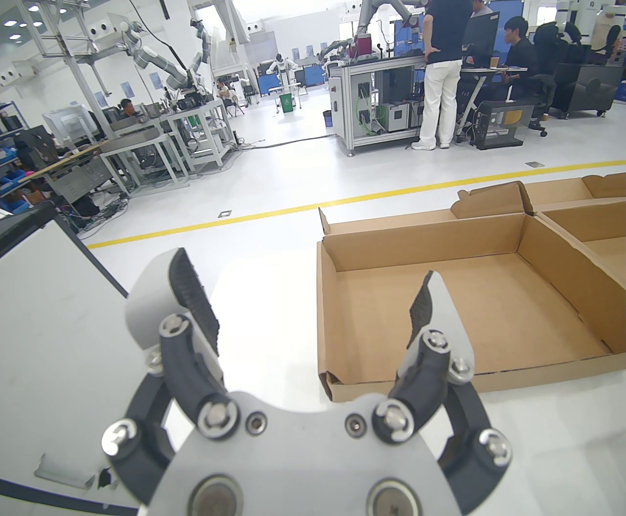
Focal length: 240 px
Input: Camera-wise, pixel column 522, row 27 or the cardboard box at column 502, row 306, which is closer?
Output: The closer one is the cardboard box at column 502, row 306.
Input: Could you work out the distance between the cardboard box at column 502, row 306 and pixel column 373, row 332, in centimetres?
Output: That's roughly 17.2 cm.
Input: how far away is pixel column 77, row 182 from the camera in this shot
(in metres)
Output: Close to 2.840 m.
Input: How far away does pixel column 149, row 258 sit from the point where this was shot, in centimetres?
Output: Close to 196.5 cm.
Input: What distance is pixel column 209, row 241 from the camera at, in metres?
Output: Roughly 1.998 m.
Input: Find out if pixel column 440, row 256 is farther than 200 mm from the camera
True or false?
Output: True
